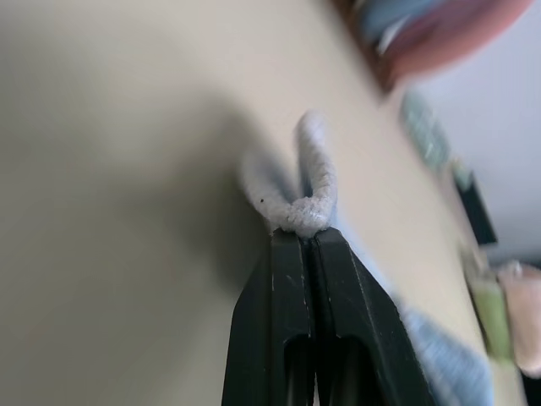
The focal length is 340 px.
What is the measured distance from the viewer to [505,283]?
52.3cm

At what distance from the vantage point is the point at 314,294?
0.068 m

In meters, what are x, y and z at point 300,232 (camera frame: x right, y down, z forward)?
(0.008, 0.006, 0.082)

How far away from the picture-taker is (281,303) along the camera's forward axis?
0.200ft

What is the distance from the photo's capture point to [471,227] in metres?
0.816

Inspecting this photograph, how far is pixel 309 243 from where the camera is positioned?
0.080 metres

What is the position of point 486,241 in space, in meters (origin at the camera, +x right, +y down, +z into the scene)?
(0.529, 0.087, 0.806)

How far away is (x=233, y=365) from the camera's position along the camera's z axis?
0.056m

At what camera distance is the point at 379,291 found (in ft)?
0.216

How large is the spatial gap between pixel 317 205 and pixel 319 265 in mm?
20

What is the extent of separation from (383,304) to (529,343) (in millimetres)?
580

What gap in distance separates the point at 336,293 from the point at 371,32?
1.389 feet

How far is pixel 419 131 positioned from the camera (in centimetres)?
62.5

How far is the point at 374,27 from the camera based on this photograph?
39.7 centimetres

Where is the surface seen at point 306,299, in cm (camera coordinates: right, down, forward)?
(0.7, 1.8, 6.2)
